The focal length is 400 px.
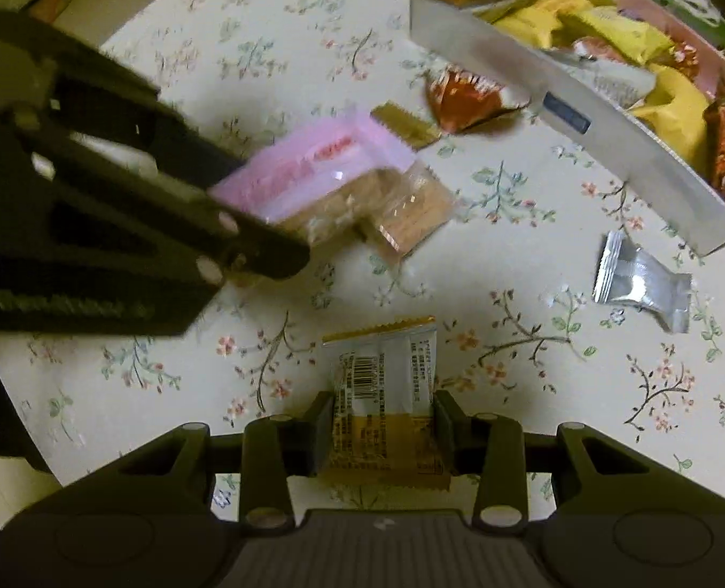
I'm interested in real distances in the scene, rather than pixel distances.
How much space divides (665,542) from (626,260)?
0.169 m

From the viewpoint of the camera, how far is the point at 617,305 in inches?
6.97

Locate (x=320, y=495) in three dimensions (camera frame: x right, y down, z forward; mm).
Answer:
(-20, 93, 166)

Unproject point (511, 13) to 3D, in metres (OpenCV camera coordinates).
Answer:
(0.094, -0.185, 0.198)

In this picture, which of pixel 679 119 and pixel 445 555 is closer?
pixel 445 555

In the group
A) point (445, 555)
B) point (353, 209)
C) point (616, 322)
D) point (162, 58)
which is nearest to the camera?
point (445, 555)

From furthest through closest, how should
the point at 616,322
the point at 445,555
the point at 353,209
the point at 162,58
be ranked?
1. the point at 162,58
2. the point at 616,322
3. the point at 353,209
4. the point at 445,555

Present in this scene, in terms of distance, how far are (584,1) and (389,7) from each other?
0.150m

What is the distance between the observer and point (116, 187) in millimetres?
68

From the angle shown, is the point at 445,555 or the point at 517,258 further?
the point at 517,258

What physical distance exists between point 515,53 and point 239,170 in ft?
0.565

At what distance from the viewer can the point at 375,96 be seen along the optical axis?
228mm

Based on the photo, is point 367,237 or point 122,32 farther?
point 122,32

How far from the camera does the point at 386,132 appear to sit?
0.461 feet

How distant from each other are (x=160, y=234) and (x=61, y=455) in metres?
0.212

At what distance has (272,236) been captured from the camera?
0.120 metres

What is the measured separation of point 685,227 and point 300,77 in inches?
10.36

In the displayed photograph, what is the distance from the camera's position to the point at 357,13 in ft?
0.828

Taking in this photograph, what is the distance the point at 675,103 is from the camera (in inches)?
6.24

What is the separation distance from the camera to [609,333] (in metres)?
0.174

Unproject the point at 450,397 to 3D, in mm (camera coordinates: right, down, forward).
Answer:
(29, 34, 126)

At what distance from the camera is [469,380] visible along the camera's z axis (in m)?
0.174

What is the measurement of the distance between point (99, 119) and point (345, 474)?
0.148 meters
